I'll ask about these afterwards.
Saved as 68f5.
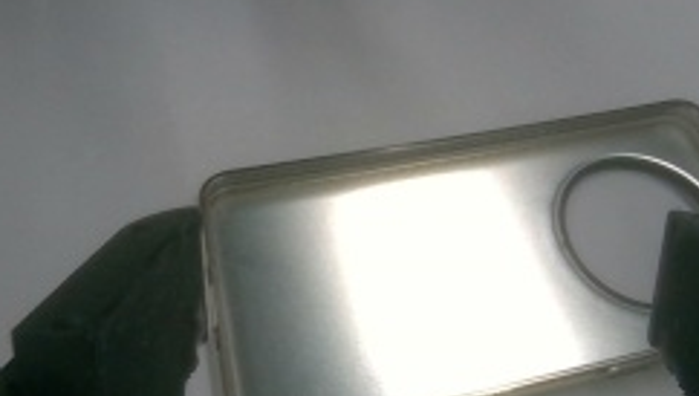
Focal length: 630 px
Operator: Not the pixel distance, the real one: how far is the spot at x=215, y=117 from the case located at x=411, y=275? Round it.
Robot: About 8 centimeters apart.
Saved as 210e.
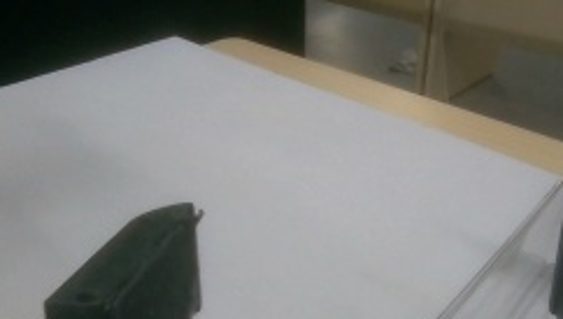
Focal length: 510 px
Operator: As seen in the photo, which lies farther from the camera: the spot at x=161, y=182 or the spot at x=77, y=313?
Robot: My answer is the spot at x=161, y=182.
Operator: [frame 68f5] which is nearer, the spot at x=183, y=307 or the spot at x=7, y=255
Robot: The spot at x=183, y=307 is in front.
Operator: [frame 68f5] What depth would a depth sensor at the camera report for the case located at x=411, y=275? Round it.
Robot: 18 centimeters or so.
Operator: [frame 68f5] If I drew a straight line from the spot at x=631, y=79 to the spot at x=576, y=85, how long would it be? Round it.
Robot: approx 2 centimeters
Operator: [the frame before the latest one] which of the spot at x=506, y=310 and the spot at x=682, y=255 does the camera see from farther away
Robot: The spot at x=506, y=310, I'd say.
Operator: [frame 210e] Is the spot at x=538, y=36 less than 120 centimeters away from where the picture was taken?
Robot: No.
